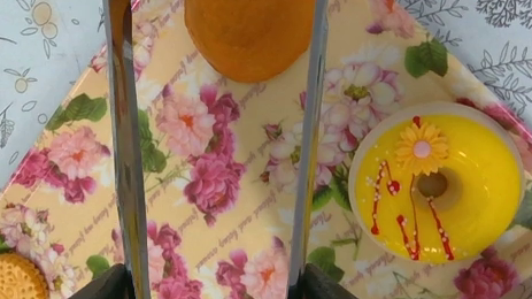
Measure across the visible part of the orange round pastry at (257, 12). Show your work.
Real size: about 5.6 cm
Opposite edges: (185, 12), (313, 12)
Size in the image = 313 - 185 = 128 px
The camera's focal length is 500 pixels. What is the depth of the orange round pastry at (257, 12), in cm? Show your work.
Distance = focal length * real size / size in the image = 500 * 5.6 / 128 = 21.9 cm
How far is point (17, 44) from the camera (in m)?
0.279
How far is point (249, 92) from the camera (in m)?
0.239
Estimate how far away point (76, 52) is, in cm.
26.9
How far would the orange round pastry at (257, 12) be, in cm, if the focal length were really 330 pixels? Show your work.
Distance = focal length * real size / size in the image = 330 * 5.6 / 128 = 14.4 cm
